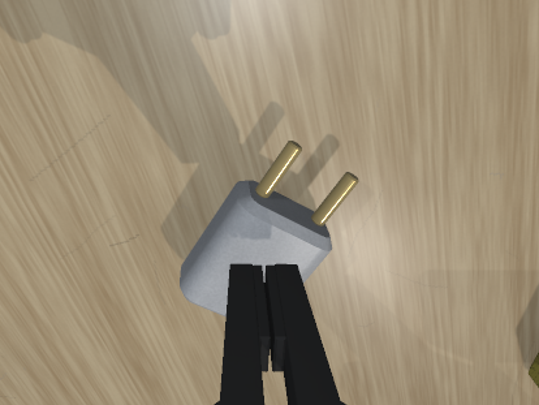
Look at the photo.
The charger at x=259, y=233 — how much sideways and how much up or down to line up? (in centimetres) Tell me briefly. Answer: Translate 0.0 centimeters to the left and 0.6 centimeters up.
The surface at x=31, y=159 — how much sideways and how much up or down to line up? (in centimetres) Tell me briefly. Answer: Translate 6.4 centimeters to the left and 2.1 centimeters up.
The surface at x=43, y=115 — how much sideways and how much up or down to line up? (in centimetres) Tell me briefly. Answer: Translate 5.9 centimeters to the left and 3.4 centimeters up.
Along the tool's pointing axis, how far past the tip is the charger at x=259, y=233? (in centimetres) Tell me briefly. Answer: The charger at x=259, y=233 is 1.2 centimeters ahead.
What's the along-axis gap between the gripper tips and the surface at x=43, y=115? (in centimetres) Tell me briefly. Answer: 2.8 centimeters along the approach axis.
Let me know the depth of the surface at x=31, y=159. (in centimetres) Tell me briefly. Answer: 12.7 centimeters or so.
